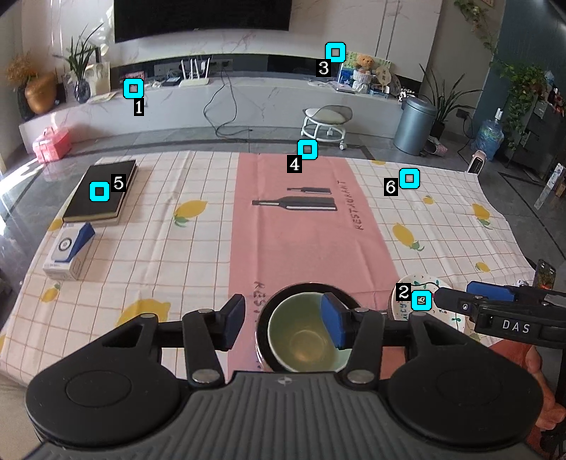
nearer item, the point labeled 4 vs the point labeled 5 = point labeled 5
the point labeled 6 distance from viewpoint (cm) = 67.7
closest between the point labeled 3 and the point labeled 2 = point labeled 2
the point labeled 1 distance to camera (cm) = 145.1
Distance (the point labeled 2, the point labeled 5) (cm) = 67.2
